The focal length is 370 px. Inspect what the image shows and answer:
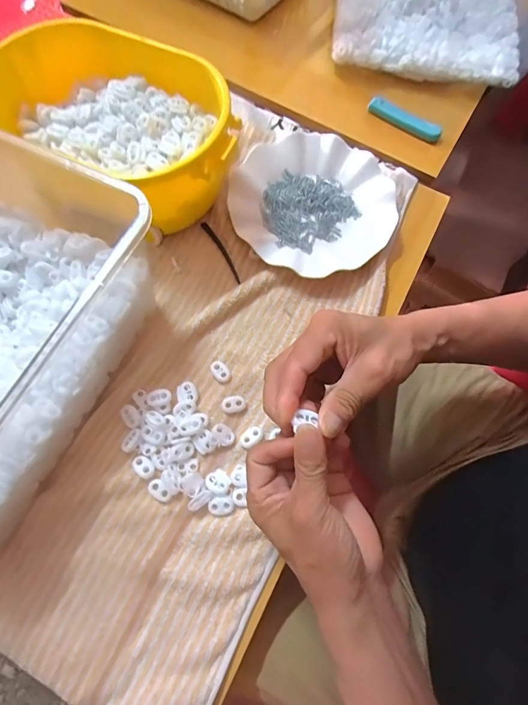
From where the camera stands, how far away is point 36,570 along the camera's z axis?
0.992 feet

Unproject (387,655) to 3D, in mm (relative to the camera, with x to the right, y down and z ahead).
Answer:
(79, 195, 236)

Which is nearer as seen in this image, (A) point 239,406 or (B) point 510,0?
(A) point 239,406

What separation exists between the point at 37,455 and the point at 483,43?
2.439 feet

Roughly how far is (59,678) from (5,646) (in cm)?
5.2

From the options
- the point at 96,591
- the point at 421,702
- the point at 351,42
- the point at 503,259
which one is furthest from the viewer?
the point at 503,259

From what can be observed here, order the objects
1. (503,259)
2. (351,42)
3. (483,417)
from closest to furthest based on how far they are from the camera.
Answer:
1. (483,417)
2. (351,42)
3. (503,259)

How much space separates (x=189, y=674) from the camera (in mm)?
283

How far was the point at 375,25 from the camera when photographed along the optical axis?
0.501 meters

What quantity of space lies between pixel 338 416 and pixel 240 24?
1.957 ft

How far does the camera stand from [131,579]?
300mm

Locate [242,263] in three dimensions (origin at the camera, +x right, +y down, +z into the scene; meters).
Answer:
(-0.024, -0.098, 0.404)

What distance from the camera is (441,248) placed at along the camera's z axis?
1298mm

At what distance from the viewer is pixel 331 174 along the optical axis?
43.9cm

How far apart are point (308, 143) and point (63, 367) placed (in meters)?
0.367

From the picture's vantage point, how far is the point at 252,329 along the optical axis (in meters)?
0.377

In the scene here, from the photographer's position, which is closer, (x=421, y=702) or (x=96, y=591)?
(x=421, y=702)

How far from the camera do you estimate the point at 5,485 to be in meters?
0.257

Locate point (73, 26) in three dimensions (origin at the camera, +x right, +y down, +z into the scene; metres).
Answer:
(-0.188, -0.321, 0.363)

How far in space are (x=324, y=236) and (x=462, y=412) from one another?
0.834 feet

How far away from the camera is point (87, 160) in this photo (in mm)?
373

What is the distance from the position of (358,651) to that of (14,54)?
58.8 centimetres

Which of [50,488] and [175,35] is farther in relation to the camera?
[175,35]
